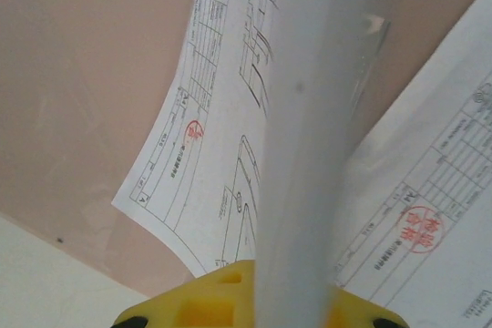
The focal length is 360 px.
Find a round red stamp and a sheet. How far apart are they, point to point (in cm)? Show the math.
Round red stamp: pixel (421, 227), depth ≈ 19.0 cm
Sheet: pixel (445, 211), depth ≈ 18.8 cm
Gap across the image ≈ 1.4 cm
Depth gap = 19.0 - 18.8 = 0.2 cm
Distance = √(gap across the image² + depth gap²) = √(1.4² + 0.2²) = 1.4 cm
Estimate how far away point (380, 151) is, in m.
0.196
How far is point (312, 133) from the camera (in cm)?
19.3
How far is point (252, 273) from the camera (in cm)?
8.2
